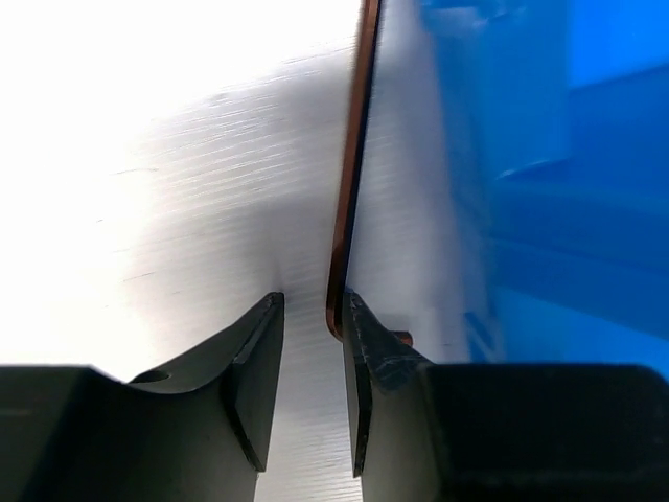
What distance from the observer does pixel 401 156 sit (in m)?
0.129

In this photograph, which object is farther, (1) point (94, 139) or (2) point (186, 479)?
(1) point (94, 139)

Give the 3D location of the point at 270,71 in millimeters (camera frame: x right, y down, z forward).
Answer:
(-16, -52, 117)

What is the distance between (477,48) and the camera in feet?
0.226

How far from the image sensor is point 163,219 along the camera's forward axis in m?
0.135

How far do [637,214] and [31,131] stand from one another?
150mm

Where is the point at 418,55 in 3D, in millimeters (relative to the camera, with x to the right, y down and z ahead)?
(26, -57, 117)

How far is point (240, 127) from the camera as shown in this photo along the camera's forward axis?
4.85 inches

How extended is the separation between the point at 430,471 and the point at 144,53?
0.124 m

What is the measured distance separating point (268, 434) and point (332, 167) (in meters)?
0.081

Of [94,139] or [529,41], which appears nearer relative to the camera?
[529,41]

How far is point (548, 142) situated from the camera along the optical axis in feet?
0.246

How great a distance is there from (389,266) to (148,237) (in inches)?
3.27

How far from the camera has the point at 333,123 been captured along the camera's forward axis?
0.124m

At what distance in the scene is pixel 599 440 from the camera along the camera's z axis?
3.1 centimetres

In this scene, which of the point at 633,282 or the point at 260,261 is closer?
the point at 633,282

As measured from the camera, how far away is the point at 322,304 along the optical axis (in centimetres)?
15.2
